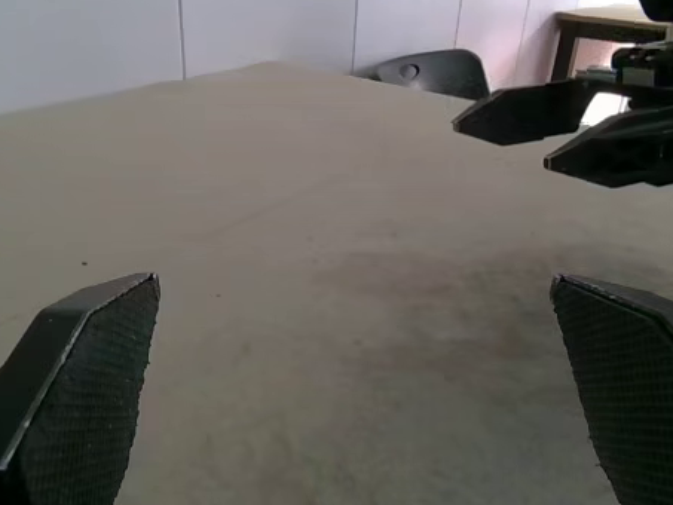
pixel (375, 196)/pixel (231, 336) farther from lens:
Pixel (375, 196).
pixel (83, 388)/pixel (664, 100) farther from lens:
Pixel (664, 100).
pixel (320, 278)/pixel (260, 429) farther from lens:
Pixel (320, 278).
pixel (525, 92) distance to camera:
29.2 cm.
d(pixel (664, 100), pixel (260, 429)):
22.3 cm.
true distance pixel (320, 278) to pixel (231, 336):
7.4 cm.
